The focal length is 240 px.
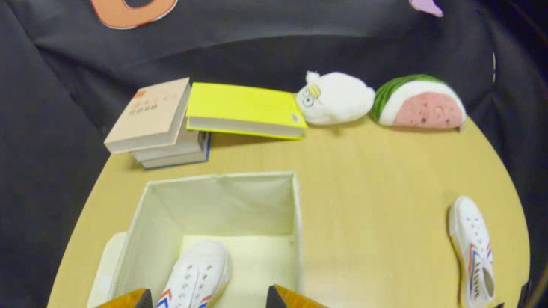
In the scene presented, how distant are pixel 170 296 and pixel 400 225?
1.300 feet

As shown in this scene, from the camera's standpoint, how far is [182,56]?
66.9cm

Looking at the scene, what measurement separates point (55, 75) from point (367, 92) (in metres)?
0.999

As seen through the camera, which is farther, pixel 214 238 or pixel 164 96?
pixel 164 96

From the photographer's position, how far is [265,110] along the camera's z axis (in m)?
0.547

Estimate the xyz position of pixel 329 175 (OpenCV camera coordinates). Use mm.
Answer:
(115, 45, 481)

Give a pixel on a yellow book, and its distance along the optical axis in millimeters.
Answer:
[246, 109], 526 millimeters

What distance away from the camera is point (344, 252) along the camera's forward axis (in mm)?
348

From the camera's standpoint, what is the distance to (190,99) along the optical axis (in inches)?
19.81

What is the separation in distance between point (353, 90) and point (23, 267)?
1.125 m

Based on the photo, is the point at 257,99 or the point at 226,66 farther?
the point at 226,66

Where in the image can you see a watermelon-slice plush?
(419, 103)

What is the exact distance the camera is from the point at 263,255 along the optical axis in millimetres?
337

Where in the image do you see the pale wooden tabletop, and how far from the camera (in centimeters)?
[376, 165], 49.1 centimeters

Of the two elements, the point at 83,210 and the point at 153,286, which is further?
the point at 83,210

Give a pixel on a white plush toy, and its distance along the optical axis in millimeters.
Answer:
(335,99), 537 millimeters

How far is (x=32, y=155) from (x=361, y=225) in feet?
3.032

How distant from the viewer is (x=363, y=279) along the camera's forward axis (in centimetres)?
30.6

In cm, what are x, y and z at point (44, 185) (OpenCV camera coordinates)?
(-72.9, 8.1, 50.9)

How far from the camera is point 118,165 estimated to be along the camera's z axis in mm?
545

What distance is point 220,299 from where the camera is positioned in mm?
279
